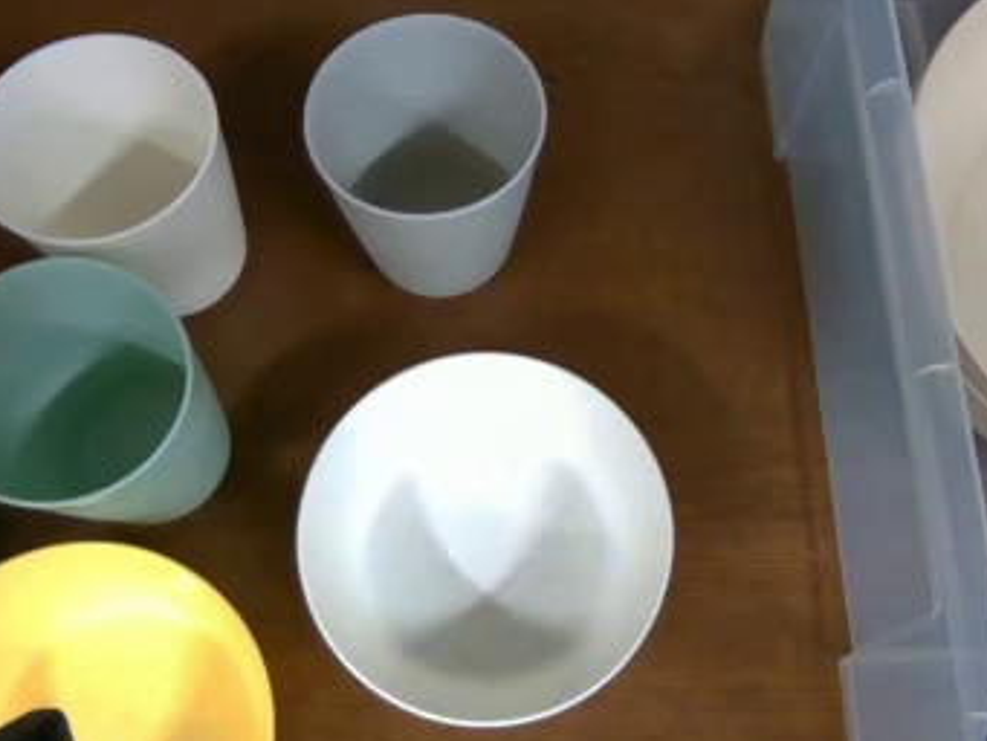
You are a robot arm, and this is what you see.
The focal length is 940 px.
Q: width of the white bowl near column 487, row 534? (in millimeters) Answer in a sentence.
A: In reality, the white bowl near column 487, row 534 is 122 millimeters wide.
Q: From where this photo was taken, how far away is the green cup near column 73, row 412? (in millimeters) Answer in a sentence.
A: The green cup near column 73, row 412 appears at a camera distance of 339 millimeters.
Q: What distance is the white bowl near column 487, row 534 from the camera at? (in millimeters) Answer in a sentence.
A: Seen from the camera, the white bowl near column 487, row 534 lies at a depth of 345 millimeters.
